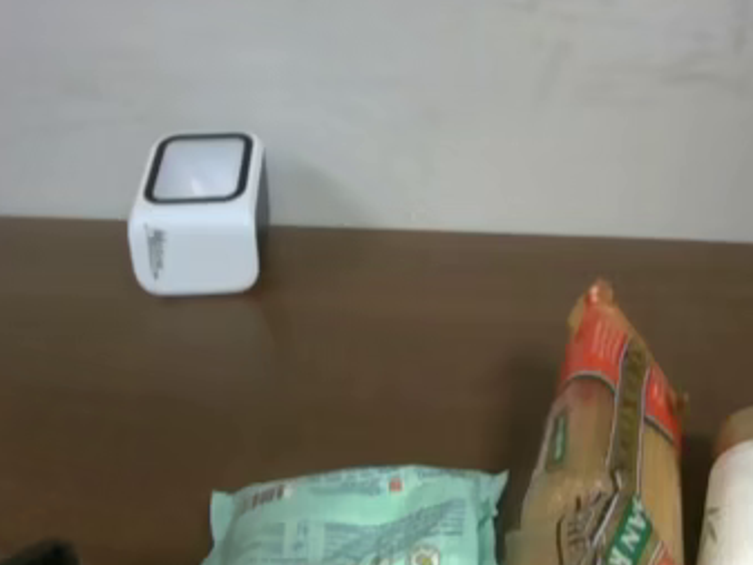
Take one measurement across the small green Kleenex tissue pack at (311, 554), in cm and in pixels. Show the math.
Physical size ≈ 11.8 cm
Endpoints: (202, 563), (494, 541)
Size in the image = √((494 - 202)² + (563 - 541)²) = 293 px
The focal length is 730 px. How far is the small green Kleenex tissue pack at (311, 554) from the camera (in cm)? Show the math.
Depth = focal length · physical size / size in the image = 730 · 11.8 / 293 = 29.4 cm
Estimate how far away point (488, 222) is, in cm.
62.7
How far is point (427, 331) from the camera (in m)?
0.486
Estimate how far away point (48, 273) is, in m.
0.569
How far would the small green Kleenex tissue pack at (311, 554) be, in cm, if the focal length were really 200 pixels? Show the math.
Depth = focal length · physical size / size in the image = 200 · 11.8 / 293 = 8.1 cm
